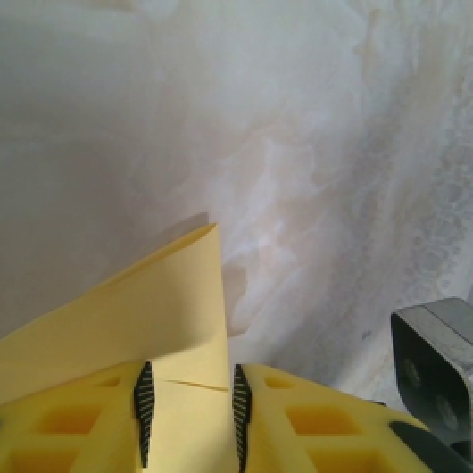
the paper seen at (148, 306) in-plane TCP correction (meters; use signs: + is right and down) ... -0.010, -0.019
